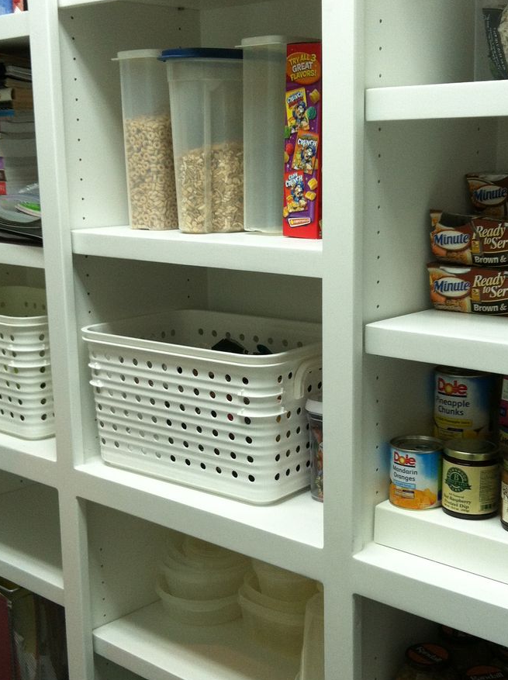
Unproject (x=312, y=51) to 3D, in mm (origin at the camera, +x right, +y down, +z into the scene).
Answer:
(80, -394, 1271)

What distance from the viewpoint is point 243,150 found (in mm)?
1443

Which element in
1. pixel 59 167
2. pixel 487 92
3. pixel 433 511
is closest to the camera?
pixel 487 92

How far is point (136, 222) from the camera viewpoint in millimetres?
1565

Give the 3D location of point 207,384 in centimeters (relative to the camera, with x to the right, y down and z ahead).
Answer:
(-7, 7, 141)

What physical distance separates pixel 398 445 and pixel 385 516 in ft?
0.32

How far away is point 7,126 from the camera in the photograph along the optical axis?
1.91 m

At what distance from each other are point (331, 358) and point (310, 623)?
0.48 metres

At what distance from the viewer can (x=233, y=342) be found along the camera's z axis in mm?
1630

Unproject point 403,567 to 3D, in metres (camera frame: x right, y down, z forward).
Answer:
(0.19, 0.29, 1.19)

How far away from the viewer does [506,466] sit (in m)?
1.17

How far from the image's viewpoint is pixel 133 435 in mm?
1560

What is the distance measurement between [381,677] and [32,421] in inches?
32.8

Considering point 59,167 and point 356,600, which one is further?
point 59,167

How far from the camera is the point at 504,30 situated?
113 centimetres

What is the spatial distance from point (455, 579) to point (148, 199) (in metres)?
0.78

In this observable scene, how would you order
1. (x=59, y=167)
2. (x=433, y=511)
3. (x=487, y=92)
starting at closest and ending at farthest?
(x=487, y=92) → (x=433, y=511) → (x=59, y=167)

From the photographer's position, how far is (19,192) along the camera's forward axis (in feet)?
6.14

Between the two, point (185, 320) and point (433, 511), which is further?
point (185, 320)

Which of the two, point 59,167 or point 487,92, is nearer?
point 487,92

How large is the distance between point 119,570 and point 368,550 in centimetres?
66

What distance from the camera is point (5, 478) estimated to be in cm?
229

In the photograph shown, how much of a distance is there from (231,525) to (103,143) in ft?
2.30
